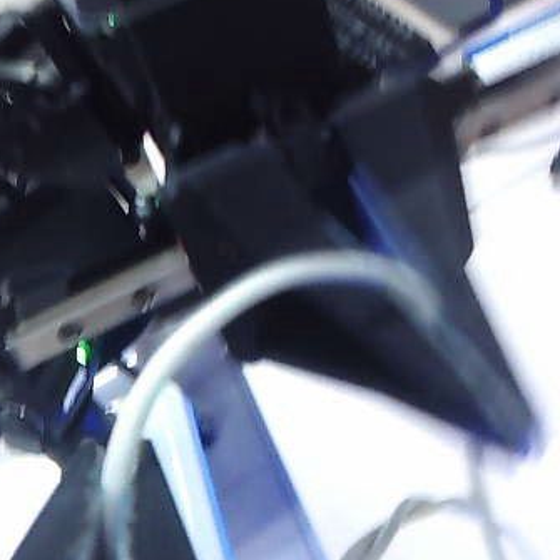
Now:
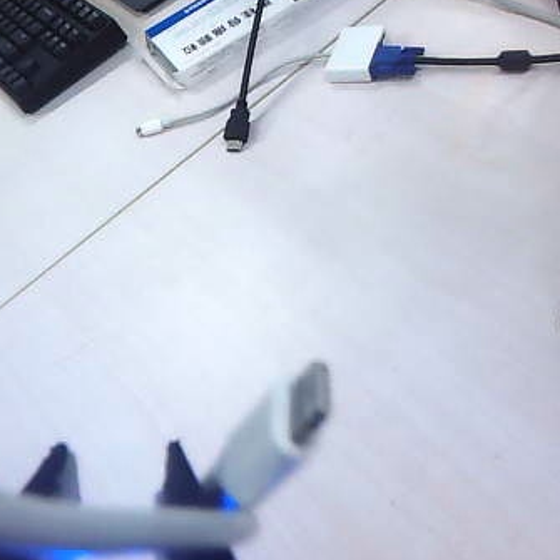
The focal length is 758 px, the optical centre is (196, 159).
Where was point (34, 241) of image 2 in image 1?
hidden
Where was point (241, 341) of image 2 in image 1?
out of view
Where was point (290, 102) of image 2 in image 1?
out of view
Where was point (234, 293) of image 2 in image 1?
[556, 337]
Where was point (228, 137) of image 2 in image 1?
[554, 172]
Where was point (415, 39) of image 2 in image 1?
out of view
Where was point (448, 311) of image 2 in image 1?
out of view
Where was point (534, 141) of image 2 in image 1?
out of view
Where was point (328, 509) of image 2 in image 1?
out of view
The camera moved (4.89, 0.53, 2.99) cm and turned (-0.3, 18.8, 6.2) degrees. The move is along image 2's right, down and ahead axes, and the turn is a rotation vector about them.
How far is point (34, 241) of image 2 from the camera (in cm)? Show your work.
In image 1: hidden, so can't triangulate
Estimated depth: about 65.8 cm
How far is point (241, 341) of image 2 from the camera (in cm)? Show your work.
In image 1: out of view, so can't triangulate
Estimated depth: about 51.6 cm
